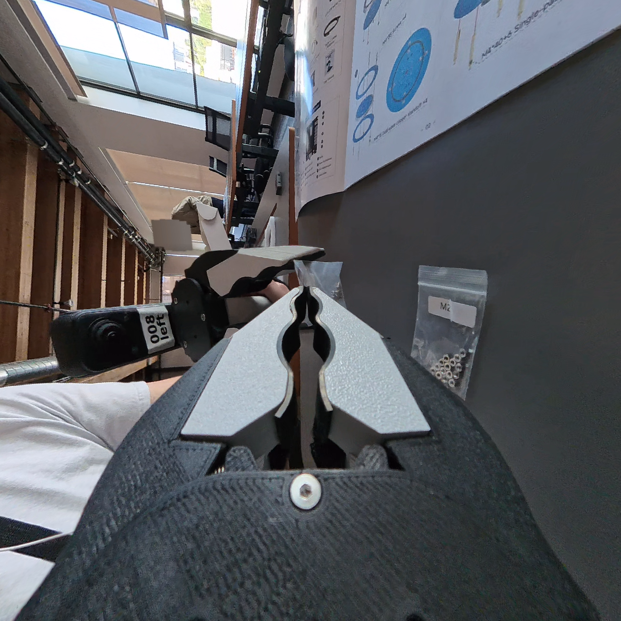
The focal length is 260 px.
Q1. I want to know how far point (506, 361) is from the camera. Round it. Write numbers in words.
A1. Eleven centimetres.

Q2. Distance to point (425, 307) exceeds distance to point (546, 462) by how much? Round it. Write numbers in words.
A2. Six centimetres.

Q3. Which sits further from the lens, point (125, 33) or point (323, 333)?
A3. Point (125, 33).

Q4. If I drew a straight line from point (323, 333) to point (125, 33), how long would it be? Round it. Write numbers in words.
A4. Five hundred two centimetres.

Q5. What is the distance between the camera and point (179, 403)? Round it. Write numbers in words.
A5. Seven centimetres.

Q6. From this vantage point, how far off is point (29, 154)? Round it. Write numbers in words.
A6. Three hundred thirty-six centimetres.

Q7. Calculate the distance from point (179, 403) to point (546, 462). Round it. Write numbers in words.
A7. Thirteen centimetres.

